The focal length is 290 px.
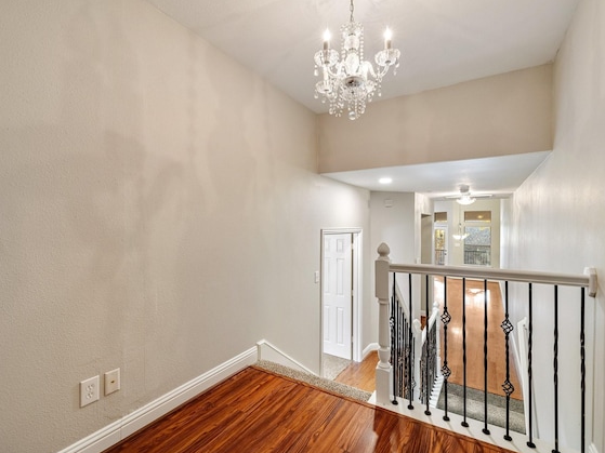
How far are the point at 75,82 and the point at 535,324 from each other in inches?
168

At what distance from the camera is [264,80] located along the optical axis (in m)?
2.74

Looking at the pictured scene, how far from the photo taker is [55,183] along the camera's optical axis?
4.62 feet

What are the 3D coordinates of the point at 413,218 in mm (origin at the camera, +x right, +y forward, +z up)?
(2189, 5758, 148)

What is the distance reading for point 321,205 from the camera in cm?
371

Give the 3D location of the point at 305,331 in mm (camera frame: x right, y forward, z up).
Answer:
(37, 3414, -1223)

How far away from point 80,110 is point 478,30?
2.53 metres

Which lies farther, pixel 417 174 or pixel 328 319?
pixel 328 319

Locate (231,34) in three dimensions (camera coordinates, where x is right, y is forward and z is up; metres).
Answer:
(-0.51, 2.09, 1.37)

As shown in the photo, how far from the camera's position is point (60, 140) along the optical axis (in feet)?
4.66

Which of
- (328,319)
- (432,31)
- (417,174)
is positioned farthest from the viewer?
(328,319)

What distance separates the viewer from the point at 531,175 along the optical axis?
135 inches

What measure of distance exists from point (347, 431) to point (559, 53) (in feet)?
10.1

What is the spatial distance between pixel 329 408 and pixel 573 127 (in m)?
2.40

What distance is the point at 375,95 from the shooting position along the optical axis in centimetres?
305

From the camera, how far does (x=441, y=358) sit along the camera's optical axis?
6104mm

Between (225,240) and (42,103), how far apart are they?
1326 mm

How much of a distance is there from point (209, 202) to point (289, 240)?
3.62ft

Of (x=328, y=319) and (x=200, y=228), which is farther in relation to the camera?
(x=328, y=319)

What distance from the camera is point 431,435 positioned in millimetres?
1682

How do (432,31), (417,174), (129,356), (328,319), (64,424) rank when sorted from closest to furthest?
(64,424)
(129,356)
(432,31)
(417,174)
(328,319)

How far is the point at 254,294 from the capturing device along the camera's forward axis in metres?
2.63

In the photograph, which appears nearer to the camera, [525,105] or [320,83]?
[320,83]
